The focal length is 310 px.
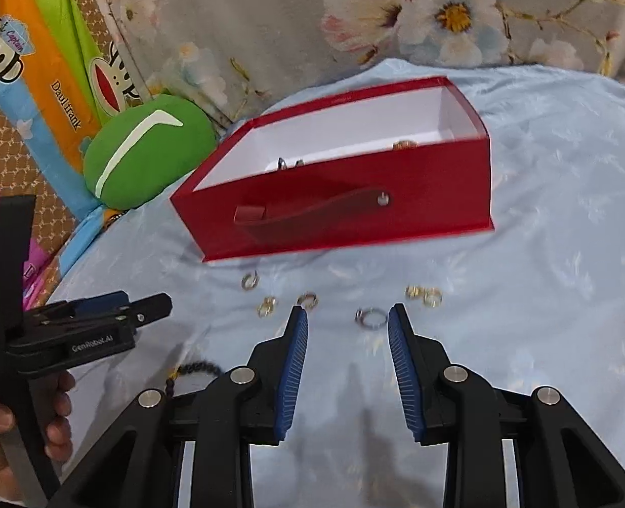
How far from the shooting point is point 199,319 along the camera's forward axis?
0.957 feet

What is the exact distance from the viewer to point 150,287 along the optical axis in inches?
14.60

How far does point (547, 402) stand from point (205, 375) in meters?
0.243

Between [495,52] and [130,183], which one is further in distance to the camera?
[130,183]

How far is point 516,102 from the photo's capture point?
0.380 metres

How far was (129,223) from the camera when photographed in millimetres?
586

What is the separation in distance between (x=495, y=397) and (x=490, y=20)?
0.630m

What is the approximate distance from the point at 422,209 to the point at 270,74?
1.781 ft

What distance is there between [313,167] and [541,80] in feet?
1.649

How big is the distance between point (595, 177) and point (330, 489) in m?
0.400

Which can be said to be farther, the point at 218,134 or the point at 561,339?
the point at 218,134

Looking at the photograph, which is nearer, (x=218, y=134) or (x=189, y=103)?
(x=189, y=103)

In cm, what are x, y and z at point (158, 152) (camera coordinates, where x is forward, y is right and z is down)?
(64.0, -36.3, -22.8)

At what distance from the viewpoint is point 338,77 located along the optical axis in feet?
1.952

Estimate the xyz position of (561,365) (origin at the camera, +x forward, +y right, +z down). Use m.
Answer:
(0.141, 0.152, 0.073)

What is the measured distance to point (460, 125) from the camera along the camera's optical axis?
332mm

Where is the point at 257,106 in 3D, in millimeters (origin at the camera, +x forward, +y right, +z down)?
(690, -140, -352)

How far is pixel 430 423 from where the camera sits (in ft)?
0.208

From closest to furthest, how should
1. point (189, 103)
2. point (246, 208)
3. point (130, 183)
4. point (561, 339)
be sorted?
point (561, 339), point (246, 208), point (130, 183), point (189, 103)

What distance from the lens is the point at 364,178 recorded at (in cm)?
25.2

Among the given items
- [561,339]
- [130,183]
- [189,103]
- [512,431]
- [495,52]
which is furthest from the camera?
[189,103]

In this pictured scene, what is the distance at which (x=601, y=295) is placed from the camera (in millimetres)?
155
